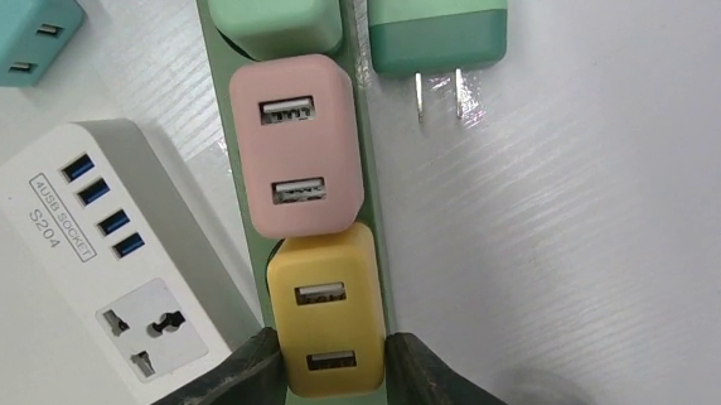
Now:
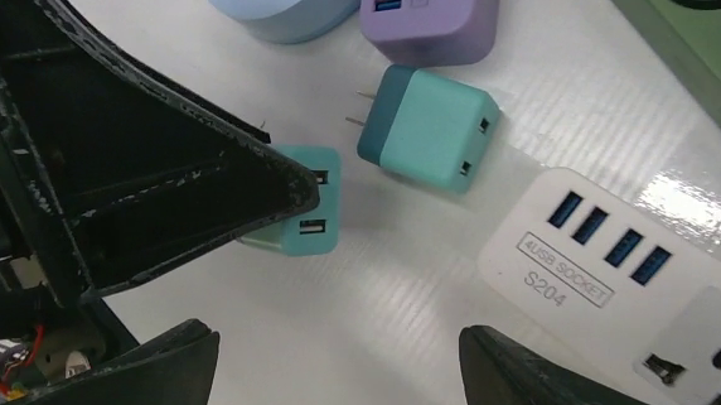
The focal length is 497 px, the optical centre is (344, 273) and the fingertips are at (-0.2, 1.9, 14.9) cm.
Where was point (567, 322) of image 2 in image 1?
[56, 262]
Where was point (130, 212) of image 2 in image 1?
out of view
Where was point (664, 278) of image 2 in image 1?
[134, 259]
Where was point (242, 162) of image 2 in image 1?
out of view
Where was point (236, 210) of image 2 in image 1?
out of view
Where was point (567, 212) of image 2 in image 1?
[81, 170]
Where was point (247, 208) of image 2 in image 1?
out of view
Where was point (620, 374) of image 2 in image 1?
[85, 316]
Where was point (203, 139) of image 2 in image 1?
out of view
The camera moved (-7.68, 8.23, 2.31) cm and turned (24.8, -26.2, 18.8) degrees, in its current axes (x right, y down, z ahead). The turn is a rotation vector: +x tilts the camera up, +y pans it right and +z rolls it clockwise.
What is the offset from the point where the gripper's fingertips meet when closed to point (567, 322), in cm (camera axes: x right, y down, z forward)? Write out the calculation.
Match in image 1: (56, 262)
Lens distortion: small
Corrected for the turn = (56, 262) rotated by (-24.8, 26.2, -18.8) degrees = (340, 533)
Disparity in x = 340 − 567 = -227 px
Pixels from centre = 340 − 344 = -4 px
Depth = (focal length × move right − pixels from centre × move ahead) ÷ disparity = (497 × (-7.68) − (-4) × 2.31) ÷ (-227) = (-3816.96 − (-9.24)) ÷ (-227) = -3807.72 ÷ (-227) = 16.8 cm
Right of the camera = (x − centre x) × depth ÷ focal length = (567 − 344) × 16.8 ÷ 497 = 7.5 cm
Down from the camera = (y − centre y) × depth ÷ focal length = (322 − 273) × 16.8 ÷ 497 = 1.7 cm
From the fingertips = (right, down, depth) − fingertips = (7.5, 1.7, 16.8) − (-0.2, 1.9, 14.9) = (7.7, -0.2, 1.9) cm
Is that point where the fingertips would close? no
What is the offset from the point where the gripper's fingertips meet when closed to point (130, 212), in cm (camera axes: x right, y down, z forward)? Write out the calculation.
Match in image 1: out of view, so can't triangulate
Depth by eye ≈ 14.1 cm
Right of the camera = (x − centre x) × depth ÷ focal length = (130 − 344) × 14.1 ÷ 497 = -6.1 cm
Down from the camera = (y − centre y) × depth ÷ focal length = (212 − 273) × 14.1 ÷ 497 = -1.7 cm
From the fingertips = (right, down, depth) − fingertips = (-6.1, -1.7, 14.1) − (-0.2, 1.9, 14.9) = (-5.9, -3.6, -0.8) cm
Is that point where the fingertips would close? no
